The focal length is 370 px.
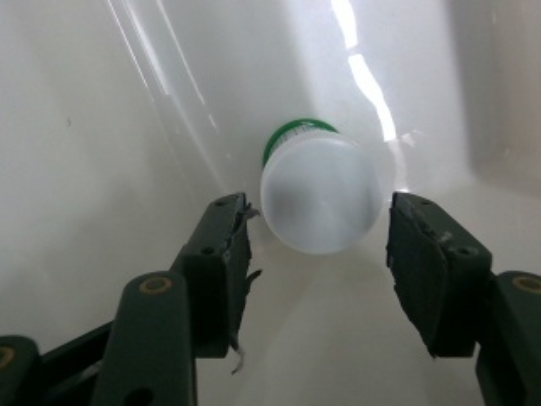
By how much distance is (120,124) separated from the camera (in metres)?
0.139

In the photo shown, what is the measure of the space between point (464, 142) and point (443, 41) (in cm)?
4.6

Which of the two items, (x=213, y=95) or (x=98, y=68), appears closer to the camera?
(x=98, y=68)

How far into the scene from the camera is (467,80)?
0.158m

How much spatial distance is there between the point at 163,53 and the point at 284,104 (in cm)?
5.5

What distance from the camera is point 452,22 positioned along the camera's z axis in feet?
0.495

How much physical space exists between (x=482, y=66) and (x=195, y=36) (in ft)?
0.409

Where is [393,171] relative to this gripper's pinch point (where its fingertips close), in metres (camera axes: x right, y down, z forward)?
(0.043, -0.021, 0.059)

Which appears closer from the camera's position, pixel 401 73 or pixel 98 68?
pixel 98 68

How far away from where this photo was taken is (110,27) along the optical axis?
5.91 inches

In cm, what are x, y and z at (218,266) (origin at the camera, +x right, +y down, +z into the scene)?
(-1.0, 1.3, 7.4)

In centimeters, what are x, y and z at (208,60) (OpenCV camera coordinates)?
(-2.6, -6.1, 15.7)

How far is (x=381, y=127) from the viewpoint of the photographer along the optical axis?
0.165 metres

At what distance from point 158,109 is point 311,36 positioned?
73 millimetres

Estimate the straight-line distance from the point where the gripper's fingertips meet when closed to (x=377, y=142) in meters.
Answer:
0.074

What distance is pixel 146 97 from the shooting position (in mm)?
160

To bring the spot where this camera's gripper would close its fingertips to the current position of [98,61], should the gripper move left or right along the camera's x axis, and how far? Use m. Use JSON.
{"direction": "left", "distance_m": 0.078}

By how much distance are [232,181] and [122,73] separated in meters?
0.064

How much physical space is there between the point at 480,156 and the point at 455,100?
0.098 feet

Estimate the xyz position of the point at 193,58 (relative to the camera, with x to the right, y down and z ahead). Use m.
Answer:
(-0.032, -0.061, 0.157)

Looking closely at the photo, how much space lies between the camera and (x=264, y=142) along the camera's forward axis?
168mm

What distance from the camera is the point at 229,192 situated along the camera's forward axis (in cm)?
17.5

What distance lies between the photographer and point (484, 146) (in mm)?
166
